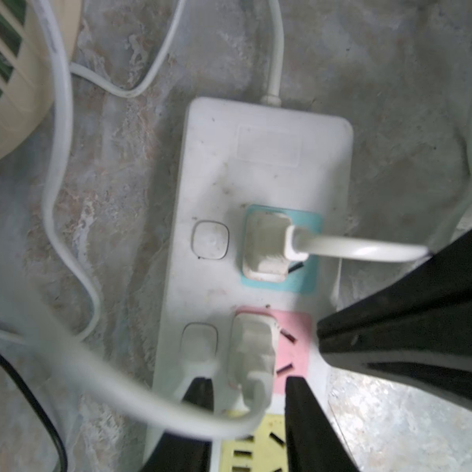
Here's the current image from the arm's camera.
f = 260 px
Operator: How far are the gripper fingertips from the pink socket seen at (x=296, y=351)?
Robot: About 2.9 cm from the pink socket seen at (x=296, y=351).
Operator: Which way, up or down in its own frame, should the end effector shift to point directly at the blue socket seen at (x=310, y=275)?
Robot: For pointing at the blue socket seen at (x=310, y=275), the required vertical shift in the end effector's frame is up.
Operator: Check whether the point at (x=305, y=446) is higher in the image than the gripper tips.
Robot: No.
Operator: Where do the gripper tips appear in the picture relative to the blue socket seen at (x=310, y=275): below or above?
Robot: The gripper tips appear below the blue socket seen at (x=310, y=275) in the picture.
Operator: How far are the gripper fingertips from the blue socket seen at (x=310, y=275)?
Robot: About 4.8 cm from the blue socket seen at (x=310, y=275).
